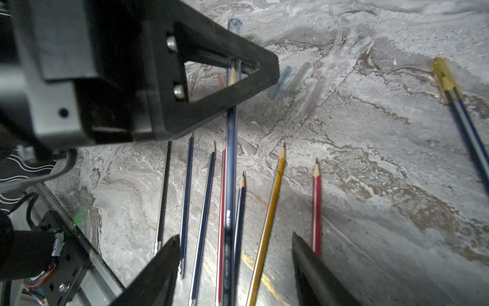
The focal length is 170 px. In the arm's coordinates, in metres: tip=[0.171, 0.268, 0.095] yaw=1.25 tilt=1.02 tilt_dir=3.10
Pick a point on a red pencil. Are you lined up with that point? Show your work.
Red pencil: at (316, 176)
Where the gripper would land if lowered straight down: (275, 248)
Gap right in the image ~ 0.049 m
Gap up in the image ~ 0.058 m
Image right, in the arm's axes = (cos(yaw), sin(yaw)) = (cos(1.25), sin(1.25)) = (0.315, 0.949)
Image up, in the arm's axes = (-sin(yaw), cos(yaw)) = (-0.949, 0.315)
Move = gap right * image right + gap up * image up = 0.049 * (0.315, 0.949) + 0.058 * (-0.949, 0.315) = (-0.040, 0.065) m
Target = tip + move = (0.171, 0.268) + (-0.040, 0.065) = (0.131, 0.333) m
Distance to move = sqrt((-0.040)**2 + 0.065**2) = 0.076 m
Lined up (within 0.02 m)? 0.076 >= 0.02, so no
